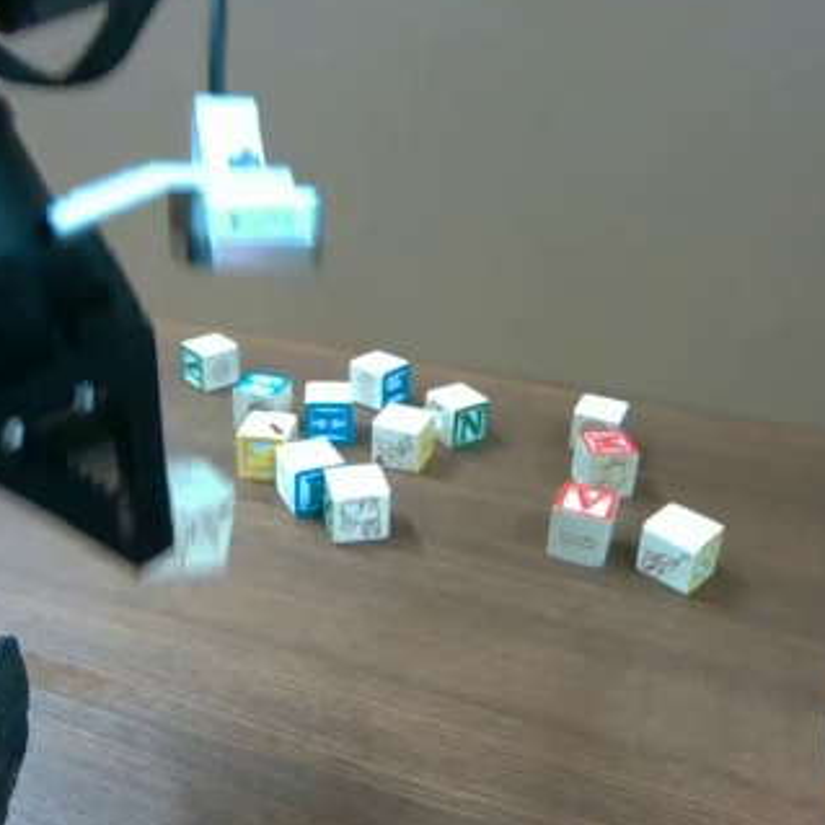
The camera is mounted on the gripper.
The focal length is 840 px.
- the cream cube at column 678, row 554, width
Options: 1.0 inches | 2.6 inches | 1.6 inches
- 1.6 inches
- What depth does the camera see the cream cube at column 678, row 554 at?
Options: 16.3 inches | 11.6 inches
- 16.3 inches
